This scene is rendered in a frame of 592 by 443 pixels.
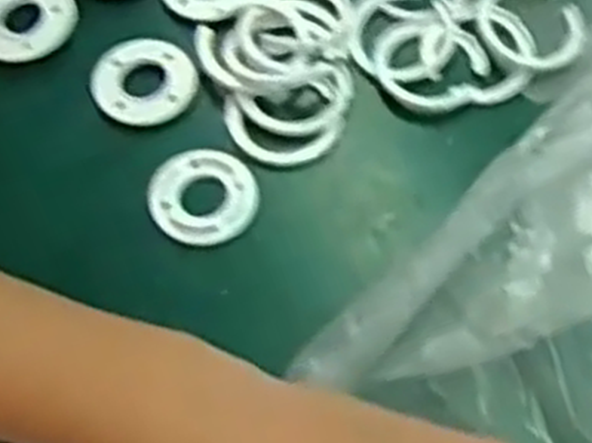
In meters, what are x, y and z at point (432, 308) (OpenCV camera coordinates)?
(0.053, 0.034, 0.409)

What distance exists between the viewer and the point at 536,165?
42.0cm

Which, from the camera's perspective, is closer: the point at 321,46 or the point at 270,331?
the point at 270,331

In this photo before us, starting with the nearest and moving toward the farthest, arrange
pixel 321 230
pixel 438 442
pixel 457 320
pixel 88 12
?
pixel 438 442 → pixel 457 320 → pixel 321 230 → pixel 88 12

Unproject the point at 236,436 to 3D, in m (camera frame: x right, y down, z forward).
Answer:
(-0.018, 0.067, 0.333)

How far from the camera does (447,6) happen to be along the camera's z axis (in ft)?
1.60

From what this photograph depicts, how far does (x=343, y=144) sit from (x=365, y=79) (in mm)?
34

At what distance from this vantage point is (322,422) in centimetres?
34.0

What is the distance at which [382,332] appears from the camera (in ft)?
1.34

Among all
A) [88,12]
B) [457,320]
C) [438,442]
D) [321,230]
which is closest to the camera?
[438,442]

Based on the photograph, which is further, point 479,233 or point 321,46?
point 321,46

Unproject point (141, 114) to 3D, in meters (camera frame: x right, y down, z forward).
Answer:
(-0.068, -0.047, 0.473)

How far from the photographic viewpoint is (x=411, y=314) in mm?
409

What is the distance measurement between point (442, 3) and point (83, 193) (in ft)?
0.61

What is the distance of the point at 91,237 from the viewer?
1.476 ft

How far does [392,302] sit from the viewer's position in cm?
41.5

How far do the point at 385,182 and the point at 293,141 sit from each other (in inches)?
1.78

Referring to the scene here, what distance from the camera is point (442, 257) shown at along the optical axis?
0.42m

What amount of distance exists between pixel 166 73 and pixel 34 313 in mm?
150

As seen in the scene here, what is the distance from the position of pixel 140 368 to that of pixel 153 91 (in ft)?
0.56

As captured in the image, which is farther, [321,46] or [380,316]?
[321,46]

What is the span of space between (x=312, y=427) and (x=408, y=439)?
0.130ft

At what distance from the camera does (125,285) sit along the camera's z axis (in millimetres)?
441
